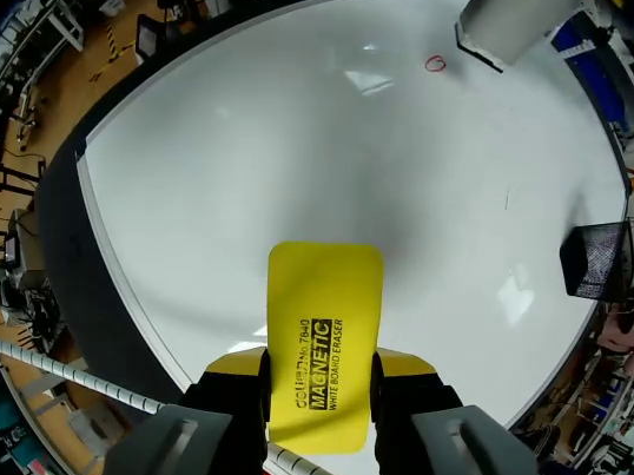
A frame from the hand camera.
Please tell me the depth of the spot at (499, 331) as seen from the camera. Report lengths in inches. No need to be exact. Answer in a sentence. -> The spot at (499, 331) has a depth from the camera of 7 in.
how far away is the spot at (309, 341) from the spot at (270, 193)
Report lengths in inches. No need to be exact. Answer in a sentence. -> The 3D distance between the spot at (270, 193) and the spot at (309, 341) comes to 5 in.
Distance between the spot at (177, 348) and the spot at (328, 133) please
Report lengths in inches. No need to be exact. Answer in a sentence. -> Between the spot at (177, 348) and the spot at (328, 133), the distance is 8 in.
